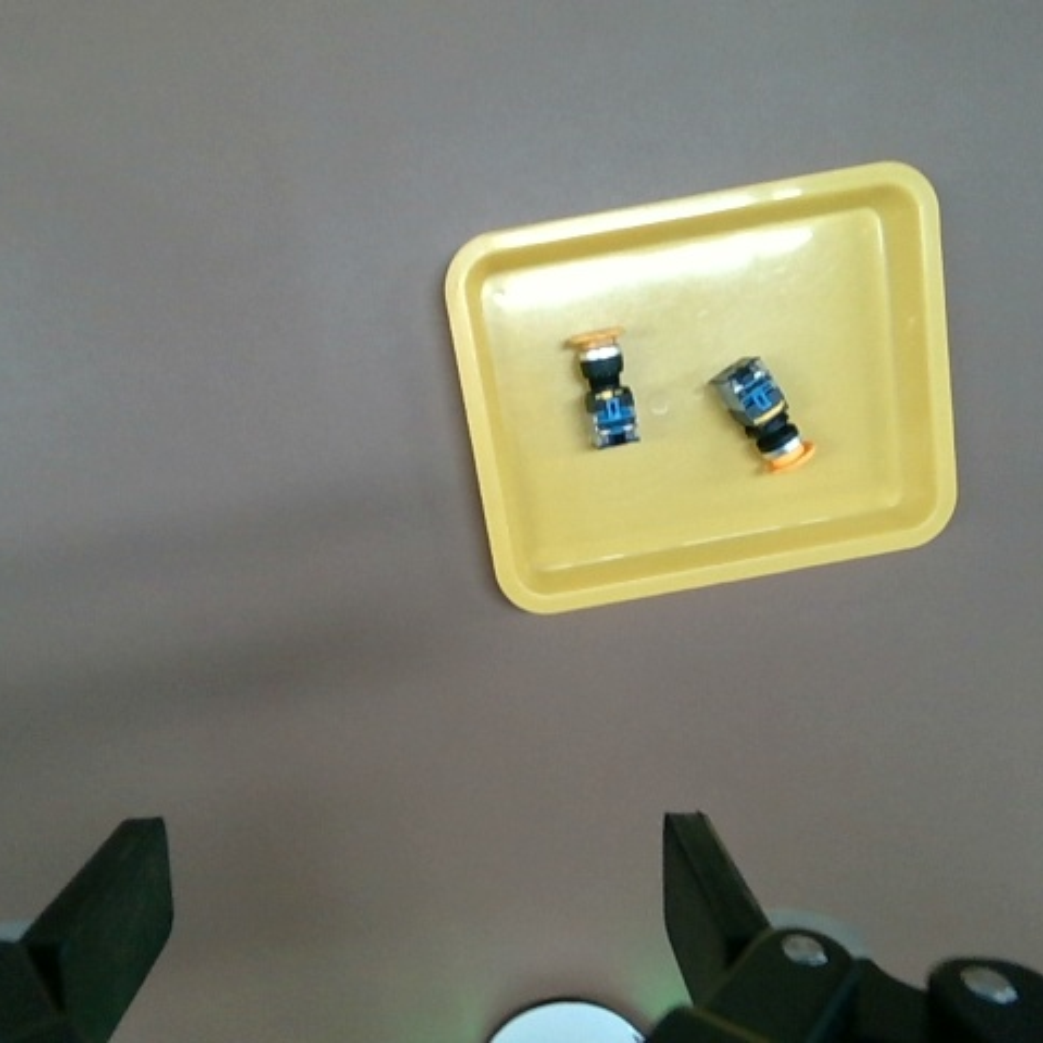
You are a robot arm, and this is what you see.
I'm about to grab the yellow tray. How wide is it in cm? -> Somewhere near 33.0 cm.
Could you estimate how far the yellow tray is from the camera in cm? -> It's about 58.2 cm away.
